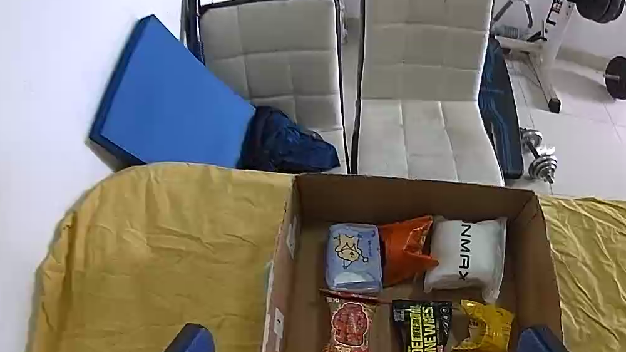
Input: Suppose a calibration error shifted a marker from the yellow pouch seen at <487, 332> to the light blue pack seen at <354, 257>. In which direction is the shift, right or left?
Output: Left
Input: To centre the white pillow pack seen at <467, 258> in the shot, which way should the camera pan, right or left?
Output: Right
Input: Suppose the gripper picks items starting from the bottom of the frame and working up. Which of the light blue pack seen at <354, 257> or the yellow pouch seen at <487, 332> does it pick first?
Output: The yellow pouch
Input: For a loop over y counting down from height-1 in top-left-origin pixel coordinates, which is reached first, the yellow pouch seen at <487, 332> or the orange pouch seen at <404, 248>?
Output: The yellow pouch
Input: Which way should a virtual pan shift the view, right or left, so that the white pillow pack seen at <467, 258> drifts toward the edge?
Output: Left
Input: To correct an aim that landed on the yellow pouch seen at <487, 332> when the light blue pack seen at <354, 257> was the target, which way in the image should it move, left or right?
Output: Left
